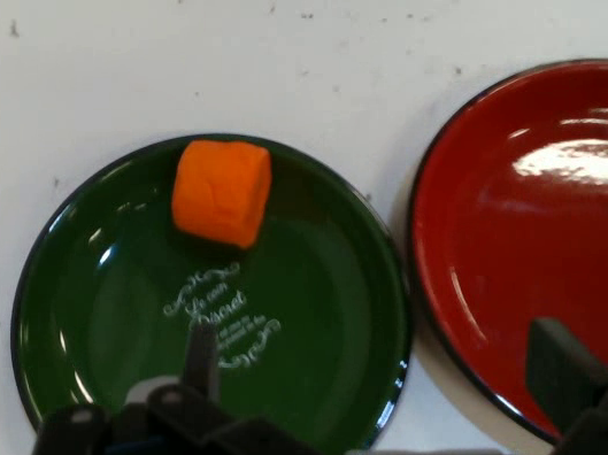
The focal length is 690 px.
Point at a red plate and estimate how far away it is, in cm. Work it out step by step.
Location: (493, 256)
Endpoints: (507, 78), (507, 414)
Span in pixels = 414 - 78 = 336 px
Real span ~ 19.8 cm
Distance = focal length * real span / span in pixels = 690 * 19.8 / 336 = 40.7 cm
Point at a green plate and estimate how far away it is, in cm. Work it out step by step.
Location: (321, 325)
Endpoints: (22, 272), (407, 306)
Span in pixels = sqrt((407 - 22)**2 + (306 - 272)**2) = 386 px
Real span ~ 21.8 cm
Distance = focal length * real span / span in pixels = 690 * 21.8 / 386 = 39.0 cm
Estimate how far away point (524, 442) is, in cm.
37.7
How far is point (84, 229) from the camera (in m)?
0.42
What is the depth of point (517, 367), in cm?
38.9
